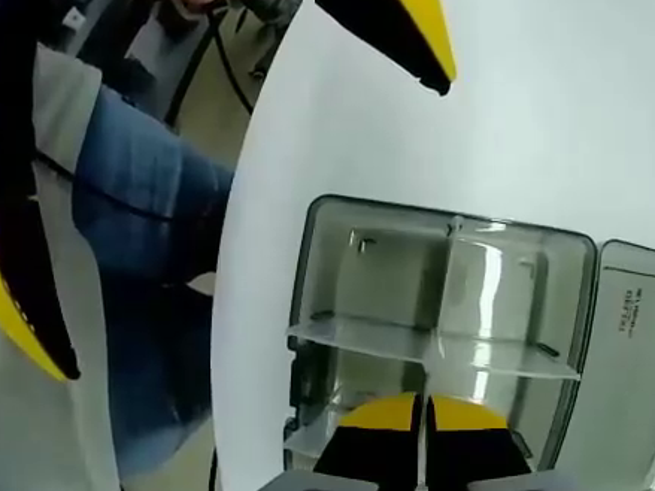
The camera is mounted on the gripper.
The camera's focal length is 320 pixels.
Operator: camera to the spot at pixel <382, 60> distance pls
[m] A rough figure will do.
Robot: Depth: 0.18 meters.
Operator: Which of these two is further from the camera: the spot at pixel <273, 190>, the spot at pixel <355, 209>?
Robot: The spot at pixel <273, 190> is more distant.
Operator: I want to know how far the spot at pixel <452, 157> is from the camera. [m] A rough figure will do.
Robot: It's 0.15 meters away.
Operator: Which is at a greater distance from the camera, the spot at pixel <288, 445> or the spot at pixel <466, 308>?
Robot: Probably the spot at pixel <466, 308>.
Operator: camera to the spot at pixel <545, 205> distance pls
[m] A rough figure will do.
Robot: I'd say 0.14 meters.
